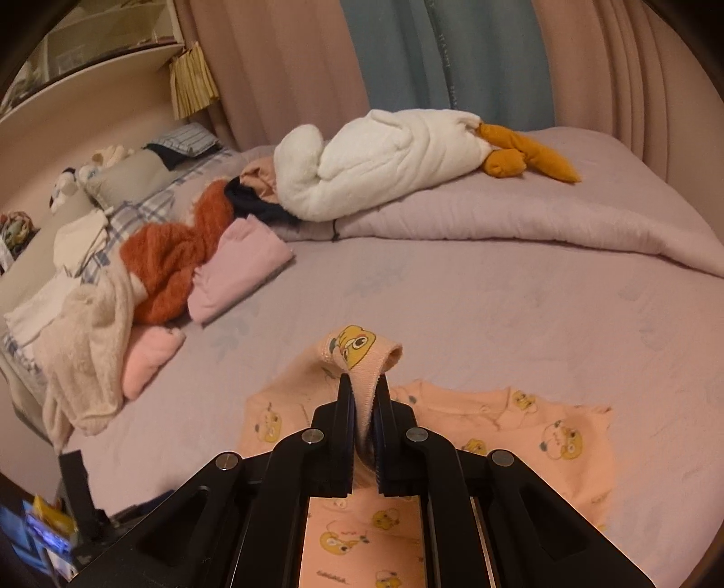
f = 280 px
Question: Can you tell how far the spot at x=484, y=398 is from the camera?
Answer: 28.2 centimeters.

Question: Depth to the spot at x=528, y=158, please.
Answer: 53.0 centimeters.

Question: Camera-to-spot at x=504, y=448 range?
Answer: 23.2 centimeters.

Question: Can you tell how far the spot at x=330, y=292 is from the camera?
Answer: 49.1 centimeters.

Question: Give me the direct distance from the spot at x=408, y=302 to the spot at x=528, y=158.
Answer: 51.5 centimeters.

